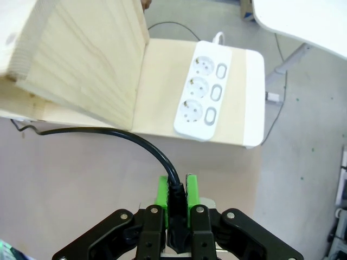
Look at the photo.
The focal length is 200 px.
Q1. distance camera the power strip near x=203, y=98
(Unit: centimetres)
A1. Looks like 32.0 centimetres.

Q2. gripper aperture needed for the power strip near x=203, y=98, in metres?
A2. I'd estimate 0.068 metres.

